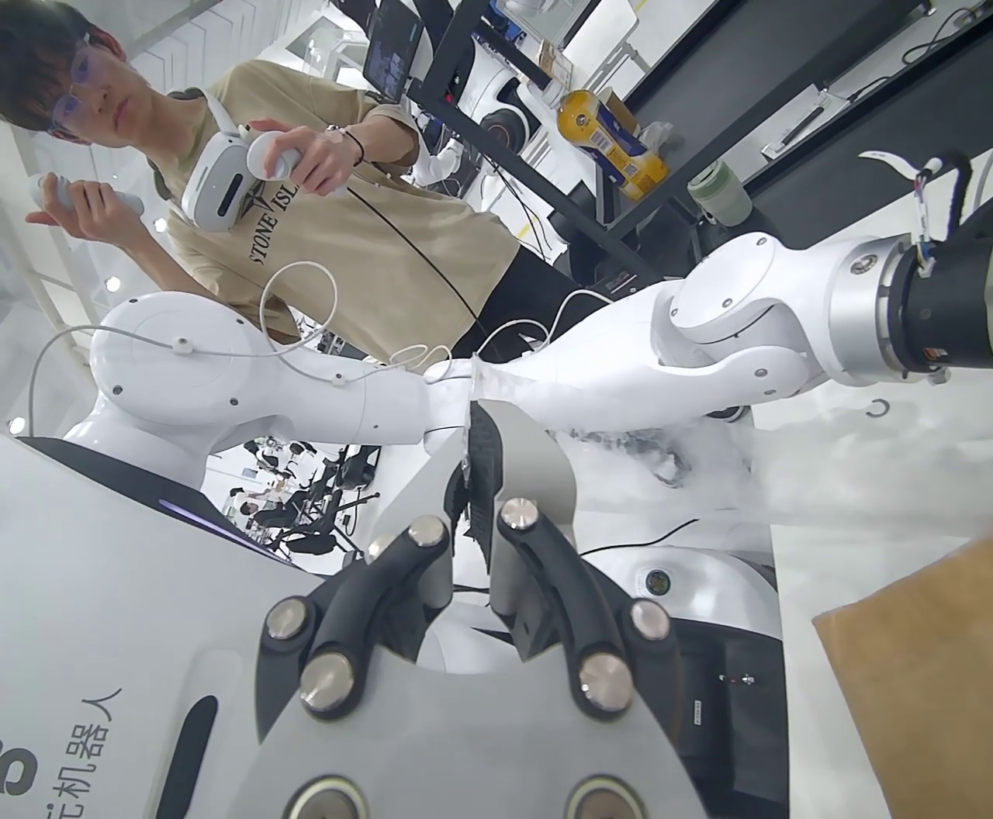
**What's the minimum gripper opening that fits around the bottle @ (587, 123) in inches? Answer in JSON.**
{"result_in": 2.1}

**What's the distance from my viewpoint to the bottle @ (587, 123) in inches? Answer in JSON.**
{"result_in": 18.0}

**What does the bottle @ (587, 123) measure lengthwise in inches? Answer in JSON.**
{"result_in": 6.8}

